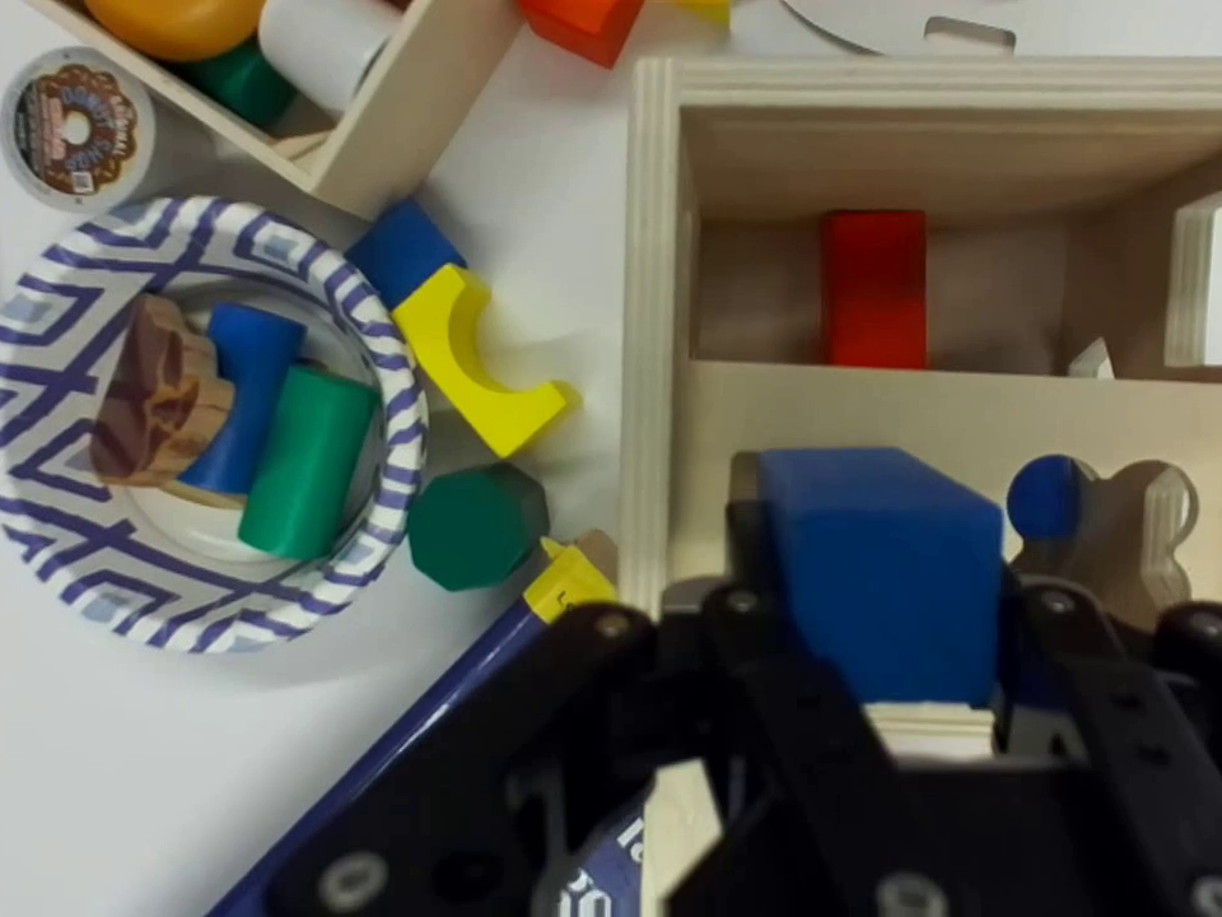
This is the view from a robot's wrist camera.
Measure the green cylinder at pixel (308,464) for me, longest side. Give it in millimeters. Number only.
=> 60
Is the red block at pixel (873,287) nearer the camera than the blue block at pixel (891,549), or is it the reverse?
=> blue block
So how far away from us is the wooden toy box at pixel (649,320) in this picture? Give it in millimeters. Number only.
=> 180
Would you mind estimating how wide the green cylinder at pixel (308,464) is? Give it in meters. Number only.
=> 0.029
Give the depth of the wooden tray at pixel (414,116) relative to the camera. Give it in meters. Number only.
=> 0.286
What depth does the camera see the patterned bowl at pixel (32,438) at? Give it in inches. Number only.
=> 12.2
